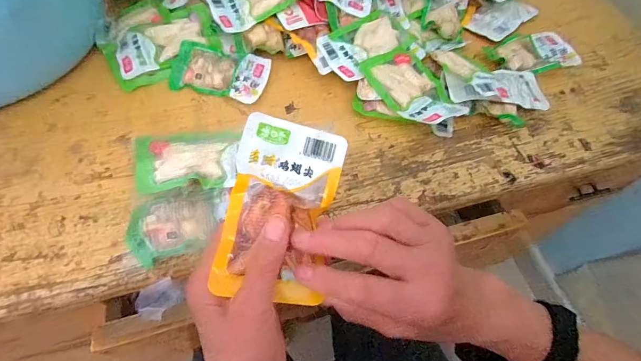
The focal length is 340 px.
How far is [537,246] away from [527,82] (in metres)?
0.775

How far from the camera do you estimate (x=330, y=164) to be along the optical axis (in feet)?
0.910

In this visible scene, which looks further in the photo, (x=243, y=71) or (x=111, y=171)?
(x=243, y=71)

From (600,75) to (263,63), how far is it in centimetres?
50.3

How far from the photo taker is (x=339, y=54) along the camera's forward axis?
0.473m

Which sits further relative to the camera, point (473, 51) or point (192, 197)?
point (473, 51)

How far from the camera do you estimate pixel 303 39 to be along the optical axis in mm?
464

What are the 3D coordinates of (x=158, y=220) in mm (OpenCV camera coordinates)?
(-160, 40, 337)

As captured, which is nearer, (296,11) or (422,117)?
(422,117)

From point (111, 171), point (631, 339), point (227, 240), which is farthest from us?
point (631, 339)

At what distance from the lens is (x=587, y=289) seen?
3.146ft

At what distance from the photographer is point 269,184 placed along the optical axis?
10.33 inches

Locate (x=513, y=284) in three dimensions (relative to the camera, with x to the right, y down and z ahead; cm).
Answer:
(64.6, 34.7, 113.0)

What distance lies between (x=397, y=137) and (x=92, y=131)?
14.92 inches

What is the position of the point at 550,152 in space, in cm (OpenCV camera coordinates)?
(29.7, -3.6, 43.5)

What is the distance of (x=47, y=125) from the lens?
1.386 ft

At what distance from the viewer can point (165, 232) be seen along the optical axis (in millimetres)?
335

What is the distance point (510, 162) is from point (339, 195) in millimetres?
224

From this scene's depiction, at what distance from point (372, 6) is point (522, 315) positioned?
1.447 ft

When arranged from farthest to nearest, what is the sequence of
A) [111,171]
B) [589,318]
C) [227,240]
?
1. [589,318]
2. [111,171]
3. [227,240]

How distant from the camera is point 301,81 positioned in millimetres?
482

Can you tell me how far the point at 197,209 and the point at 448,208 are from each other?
28.1cm

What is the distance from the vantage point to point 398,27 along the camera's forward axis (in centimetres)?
50.1
